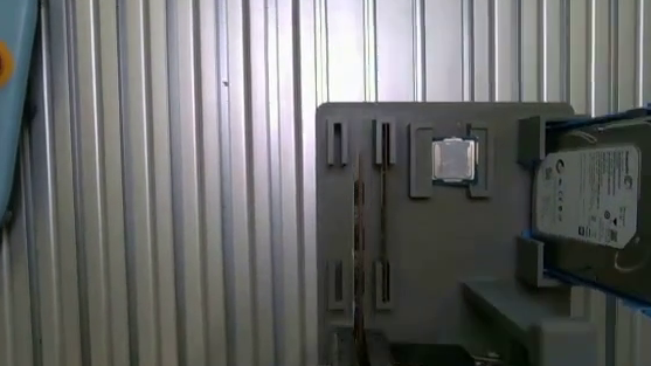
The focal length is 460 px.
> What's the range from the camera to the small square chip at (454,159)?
Roughly 14.0 inches
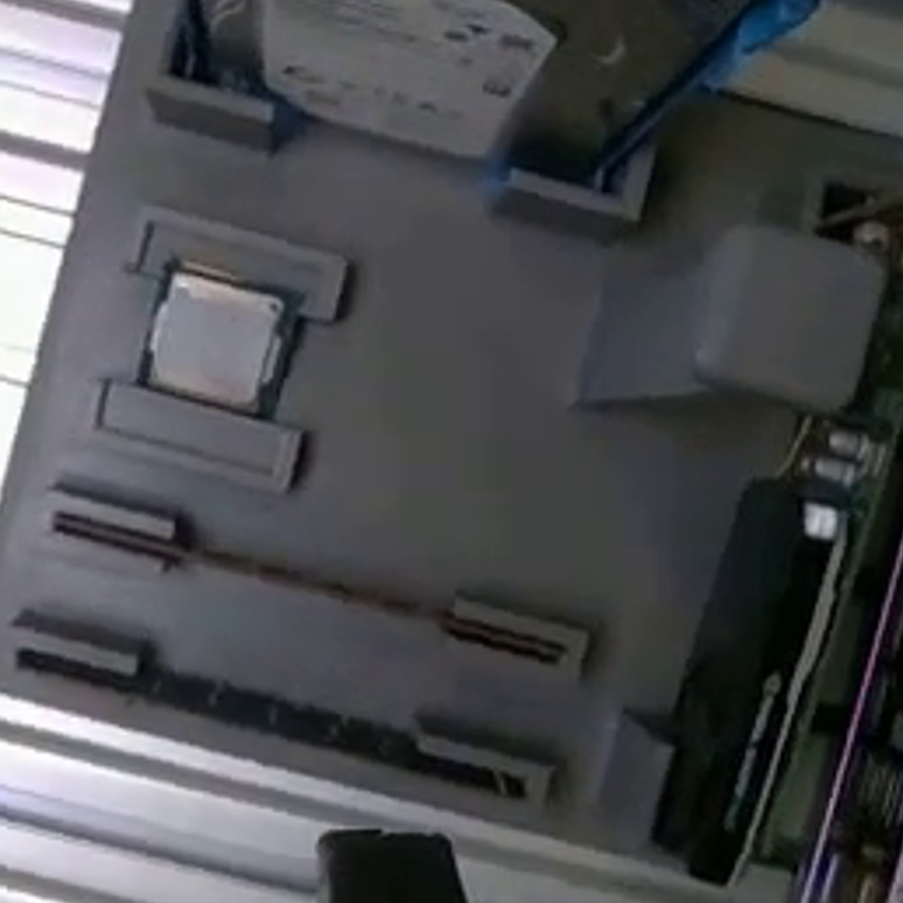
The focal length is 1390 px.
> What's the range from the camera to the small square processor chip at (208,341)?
Roughly 14.4 inches
